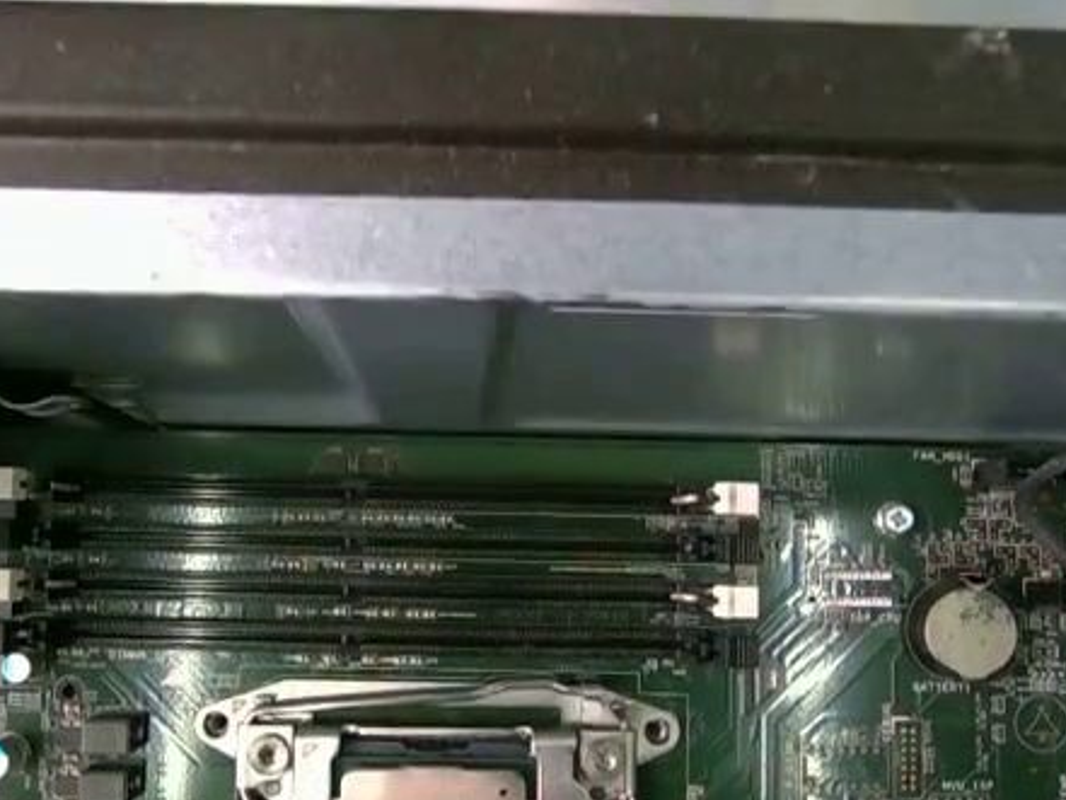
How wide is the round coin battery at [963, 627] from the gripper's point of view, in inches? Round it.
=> Around 1 in, I'd say.
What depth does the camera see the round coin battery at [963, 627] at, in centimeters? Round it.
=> I'd estimate 20 cm.
